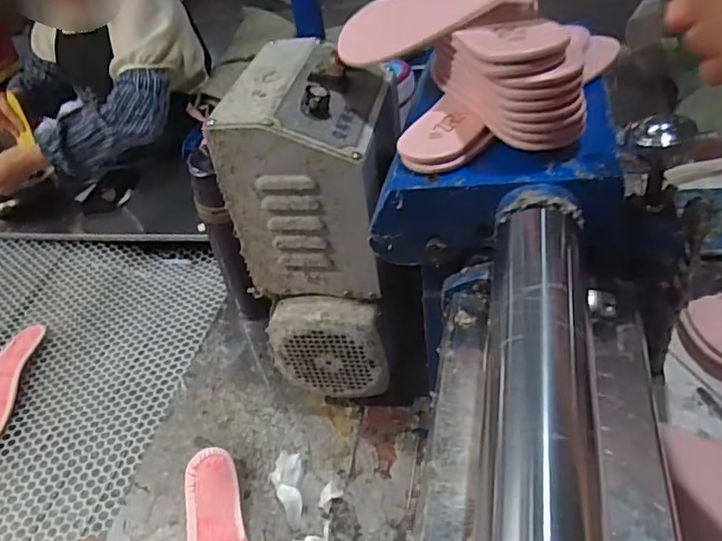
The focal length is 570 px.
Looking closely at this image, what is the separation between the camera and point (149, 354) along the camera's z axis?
869mm

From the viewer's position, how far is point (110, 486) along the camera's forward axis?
0.707 m

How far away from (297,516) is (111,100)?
2.654ft

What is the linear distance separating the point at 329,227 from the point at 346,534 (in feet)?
0.999

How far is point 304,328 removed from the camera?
23.55 inches

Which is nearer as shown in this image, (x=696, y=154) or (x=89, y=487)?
(x=89, y=487)

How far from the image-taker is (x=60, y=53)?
1.239 meters

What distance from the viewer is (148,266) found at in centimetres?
103.9

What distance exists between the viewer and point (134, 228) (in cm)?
141.9

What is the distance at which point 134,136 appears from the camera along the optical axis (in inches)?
40.74

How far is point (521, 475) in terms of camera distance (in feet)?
0.844

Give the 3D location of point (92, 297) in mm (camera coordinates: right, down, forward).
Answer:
(-474, 47, 984)

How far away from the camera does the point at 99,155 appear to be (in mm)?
1043

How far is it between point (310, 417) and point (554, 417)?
0.463 metres

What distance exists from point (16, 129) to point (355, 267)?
922 millimetres

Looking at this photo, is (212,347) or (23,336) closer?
(212,347)

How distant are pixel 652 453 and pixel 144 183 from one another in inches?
51.05

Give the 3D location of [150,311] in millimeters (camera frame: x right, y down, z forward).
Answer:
(-354, 68, 946)

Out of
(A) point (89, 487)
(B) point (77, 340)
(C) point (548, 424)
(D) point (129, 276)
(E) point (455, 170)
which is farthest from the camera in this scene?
(D) point (129, 276)

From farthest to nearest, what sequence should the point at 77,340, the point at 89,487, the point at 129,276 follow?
the point at 129,276 > the point at 77,340 > the point at 89,487

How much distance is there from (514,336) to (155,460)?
0.519 meters

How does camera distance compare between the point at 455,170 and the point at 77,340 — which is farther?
the point at 77,340

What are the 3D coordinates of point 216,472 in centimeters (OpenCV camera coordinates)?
(-16.0, 22.3, 62.4)
